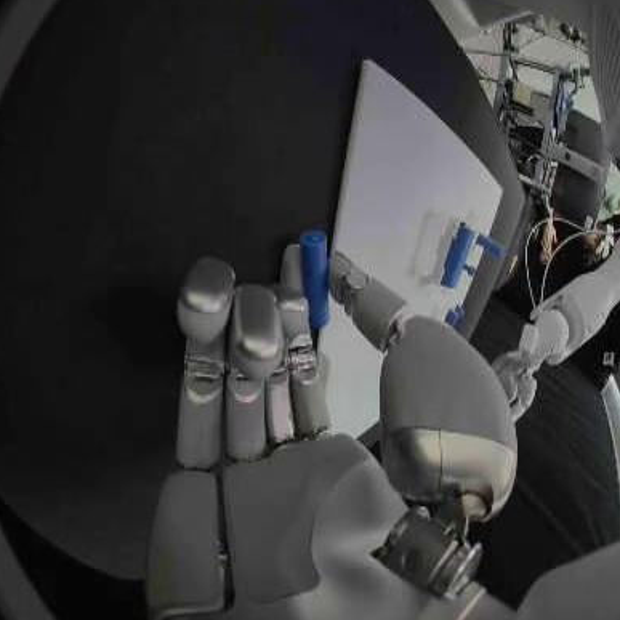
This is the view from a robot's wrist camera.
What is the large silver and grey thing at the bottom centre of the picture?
a robotic hand
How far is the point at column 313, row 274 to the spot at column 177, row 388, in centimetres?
10.9 cm
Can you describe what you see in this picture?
A grey robotic hand holds a blue cylinder between its thumb and finger above a dark table, with a white board holding more blue pieces and another robotic hand off to the right.
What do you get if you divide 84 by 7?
84 divided by 7 is 12.
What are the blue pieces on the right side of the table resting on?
the white board
